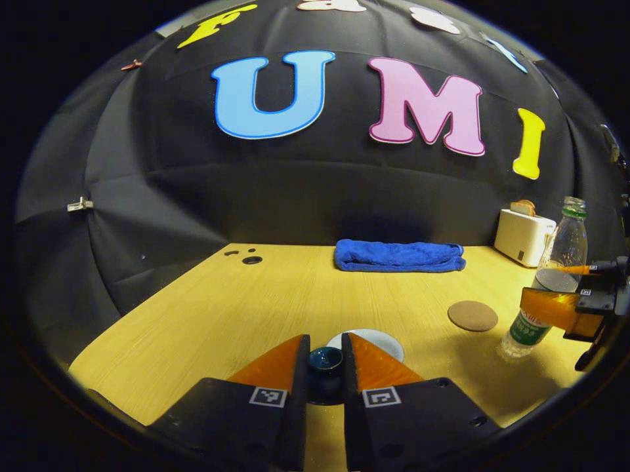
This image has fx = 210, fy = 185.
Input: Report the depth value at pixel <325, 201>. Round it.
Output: 55 centimetres
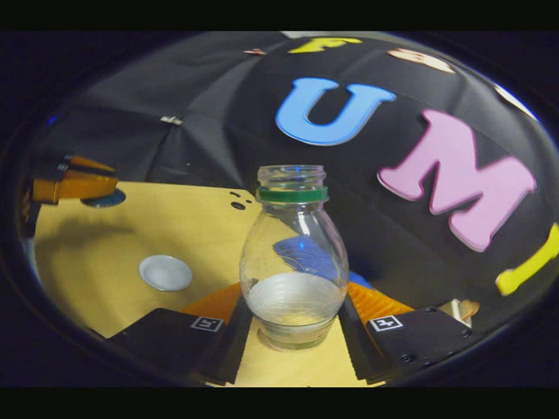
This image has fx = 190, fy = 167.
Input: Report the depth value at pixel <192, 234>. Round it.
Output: 38 centimetres
